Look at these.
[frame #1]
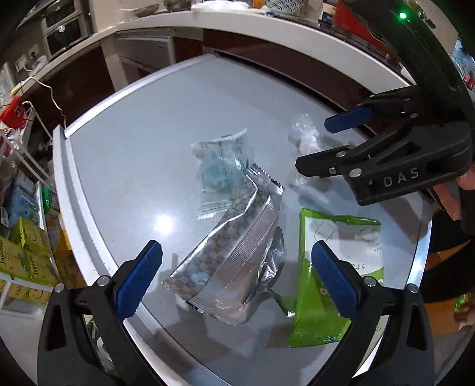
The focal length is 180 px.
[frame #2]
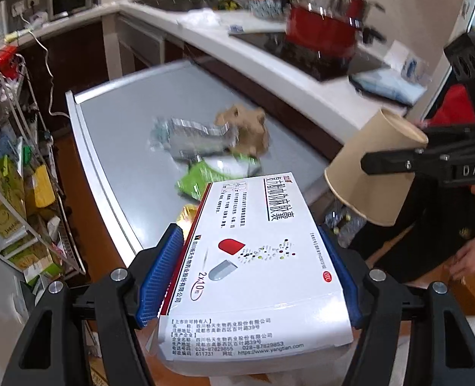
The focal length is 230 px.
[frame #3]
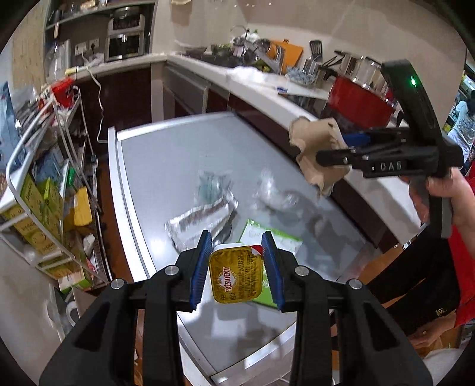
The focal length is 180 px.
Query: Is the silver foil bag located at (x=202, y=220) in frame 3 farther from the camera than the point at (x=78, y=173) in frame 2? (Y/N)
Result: N
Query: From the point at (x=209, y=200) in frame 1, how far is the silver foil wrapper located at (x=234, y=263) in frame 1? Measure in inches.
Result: 2.7 inches
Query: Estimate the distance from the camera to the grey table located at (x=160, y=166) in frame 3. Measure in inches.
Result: 13.1 inches
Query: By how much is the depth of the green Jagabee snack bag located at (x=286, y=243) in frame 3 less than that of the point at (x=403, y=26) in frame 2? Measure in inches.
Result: 10.8 inches
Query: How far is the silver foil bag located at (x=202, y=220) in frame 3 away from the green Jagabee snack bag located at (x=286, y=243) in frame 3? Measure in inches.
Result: 4.8 inches
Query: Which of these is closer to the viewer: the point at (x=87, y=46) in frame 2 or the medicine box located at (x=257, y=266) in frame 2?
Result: the medicine box located at (x=257, y=266) in frame 2
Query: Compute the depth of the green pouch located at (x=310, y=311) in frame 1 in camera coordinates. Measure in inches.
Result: 4.1 inches
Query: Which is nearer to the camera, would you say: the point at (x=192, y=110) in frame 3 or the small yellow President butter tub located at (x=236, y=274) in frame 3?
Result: the small yellow President butter tub located at (x=236, y=274) in frame 3
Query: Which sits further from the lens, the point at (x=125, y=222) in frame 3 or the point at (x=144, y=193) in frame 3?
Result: the point at (x=144, y=193) in frame 3
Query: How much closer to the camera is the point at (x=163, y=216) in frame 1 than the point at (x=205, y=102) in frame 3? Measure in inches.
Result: 19.3 inches
